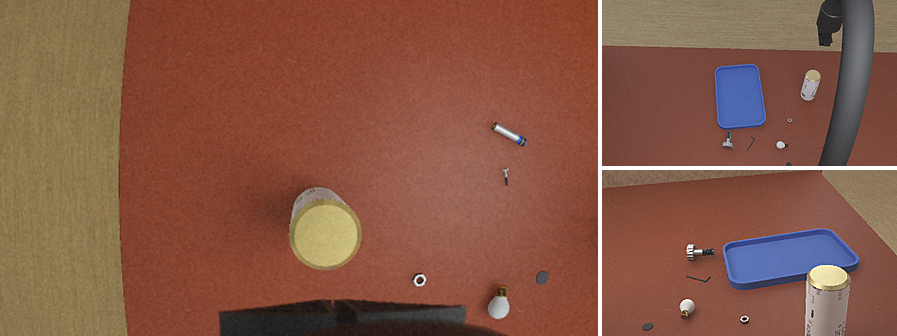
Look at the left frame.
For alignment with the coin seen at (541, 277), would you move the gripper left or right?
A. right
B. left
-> A
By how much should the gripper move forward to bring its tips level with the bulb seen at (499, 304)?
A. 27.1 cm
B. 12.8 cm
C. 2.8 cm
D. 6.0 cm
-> A
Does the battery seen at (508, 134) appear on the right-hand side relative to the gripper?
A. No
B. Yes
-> B
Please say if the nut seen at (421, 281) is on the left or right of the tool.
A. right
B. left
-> A
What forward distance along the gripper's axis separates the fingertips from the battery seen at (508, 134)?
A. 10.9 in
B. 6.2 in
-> A
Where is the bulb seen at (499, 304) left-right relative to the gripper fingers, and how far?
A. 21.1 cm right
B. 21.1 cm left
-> A
